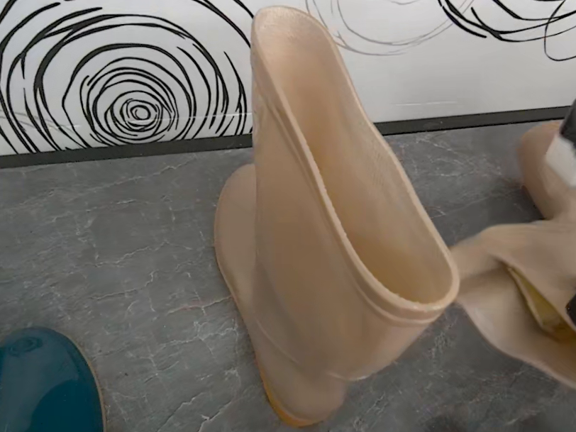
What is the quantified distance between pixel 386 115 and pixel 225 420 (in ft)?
1.33

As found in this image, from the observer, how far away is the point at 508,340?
346 millimetres

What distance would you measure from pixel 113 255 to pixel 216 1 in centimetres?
24.7

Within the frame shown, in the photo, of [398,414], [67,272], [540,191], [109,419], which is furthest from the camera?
[540,191]

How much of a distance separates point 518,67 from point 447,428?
1.443 feet

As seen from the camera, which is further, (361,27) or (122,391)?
(361,27)

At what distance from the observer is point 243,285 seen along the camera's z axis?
17.36 inches

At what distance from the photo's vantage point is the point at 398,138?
0.59 m

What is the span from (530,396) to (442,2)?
0.39 m

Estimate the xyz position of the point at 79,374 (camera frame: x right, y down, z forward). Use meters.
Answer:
(-0.154, 0.109, 0.367)

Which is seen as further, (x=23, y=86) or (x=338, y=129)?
(x=23, y=86)

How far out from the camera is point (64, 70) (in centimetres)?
48.0

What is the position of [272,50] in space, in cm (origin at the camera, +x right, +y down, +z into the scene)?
(-0.7, -7.7, 23.5)

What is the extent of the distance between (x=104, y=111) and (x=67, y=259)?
0.16 meters

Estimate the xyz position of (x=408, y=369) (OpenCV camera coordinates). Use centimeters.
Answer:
(11.0, 13.1, 43.2)

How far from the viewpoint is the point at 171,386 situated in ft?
1.32

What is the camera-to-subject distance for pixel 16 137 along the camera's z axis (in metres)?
0.52

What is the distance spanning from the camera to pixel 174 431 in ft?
1.26

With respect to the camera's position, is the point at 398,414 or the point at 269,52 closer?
the point at 269,52

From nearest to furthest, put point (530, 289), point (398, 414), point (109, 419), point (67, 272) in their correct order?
point (530, 289) → point (109, 419) → point (398, 414) → point (67, 272)

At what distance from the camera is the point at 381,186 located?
218 millimetres

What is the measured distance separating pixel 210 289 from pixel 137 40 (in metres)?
0.24

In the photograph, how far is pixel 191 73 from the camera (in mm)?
514
